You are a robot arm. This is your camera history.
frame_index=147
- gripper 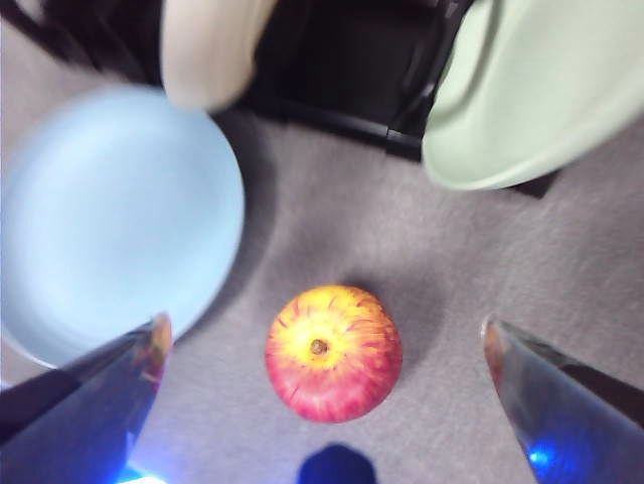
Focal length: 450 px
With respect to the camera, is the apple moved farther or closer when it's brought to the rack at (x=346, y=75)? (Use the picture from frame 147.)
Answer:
farther
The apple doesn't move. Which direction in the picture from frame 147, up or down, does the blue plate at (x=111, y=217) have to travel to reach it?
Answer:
down
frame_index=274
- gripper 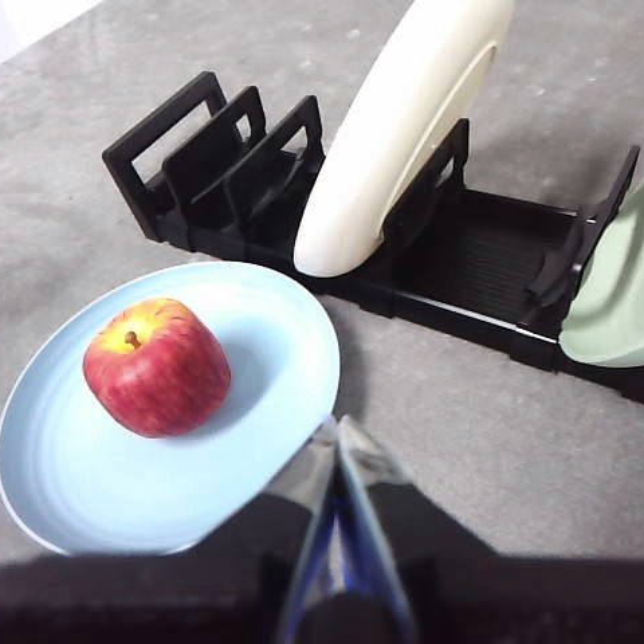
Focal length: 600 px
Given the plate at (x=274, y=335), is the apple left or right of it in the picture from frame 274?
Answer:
left
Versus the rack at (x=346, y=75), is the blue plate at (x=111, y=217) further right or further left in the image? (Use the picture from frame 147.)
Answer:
left
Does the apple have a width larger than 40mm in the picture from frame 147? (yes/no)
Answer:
Yes
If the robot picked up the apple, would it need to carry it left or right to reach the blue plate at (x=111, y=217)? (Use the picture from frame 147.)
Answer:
left
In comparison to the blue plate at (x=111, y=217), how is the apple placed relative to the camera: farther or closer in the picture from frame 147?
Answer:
closer
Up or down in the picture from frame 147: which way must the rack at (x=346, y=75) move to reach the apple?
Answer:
down
